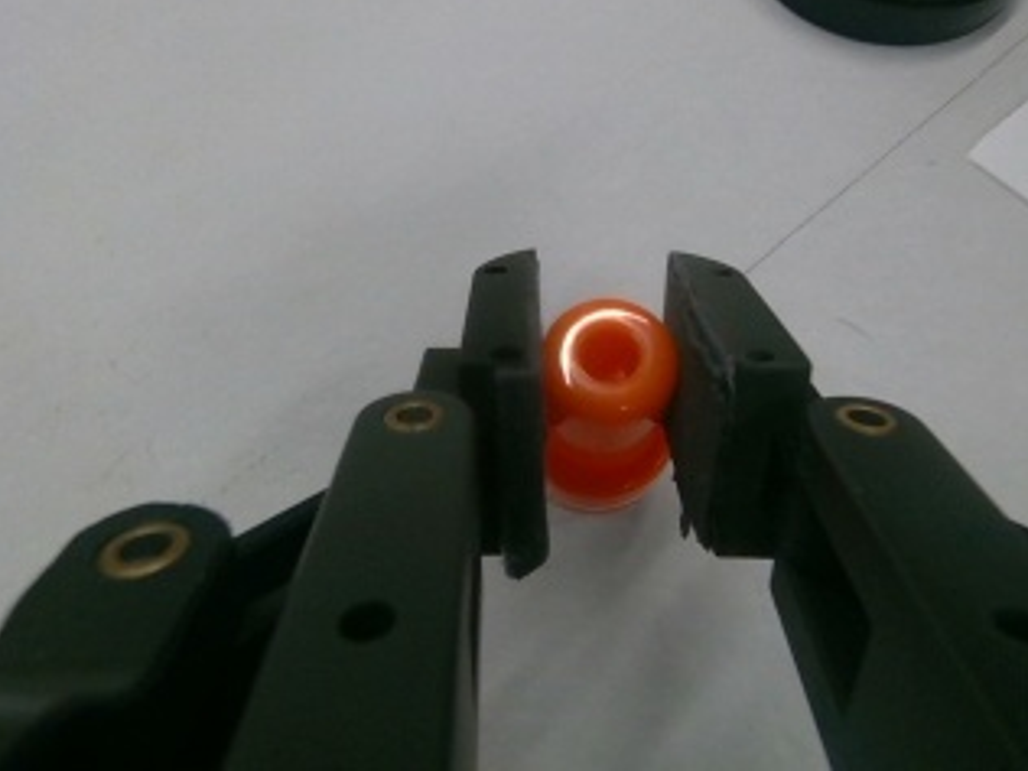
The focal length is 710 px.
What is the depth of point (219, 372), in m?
0.138
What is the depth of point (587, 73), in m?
0.170
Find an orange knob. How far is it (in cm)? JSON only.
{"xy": [606, 343], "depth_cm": 10.6}
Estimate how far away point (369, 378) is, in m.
0.137
